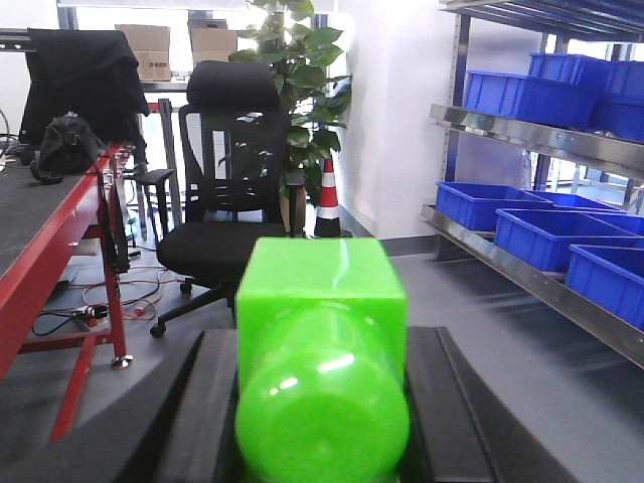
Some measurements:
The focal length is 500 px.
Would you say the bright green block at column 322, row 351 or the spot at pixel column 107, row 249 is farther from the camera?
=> The spot at pixel column 107, row 249.
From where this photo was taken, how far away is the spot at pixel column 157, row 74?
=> Approximately 2.72 meters.
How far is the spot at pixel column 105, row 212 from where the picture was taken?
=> Approximately 1.63 meters.
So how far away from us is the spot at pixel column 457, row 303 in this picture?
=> Approximately 2.32 meters.
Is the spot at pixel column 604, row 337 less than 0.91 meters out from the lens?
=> No.
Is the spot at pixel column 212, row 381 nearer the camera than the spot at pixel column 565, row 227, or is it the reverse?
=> The spot at pixel column 212, row 381.
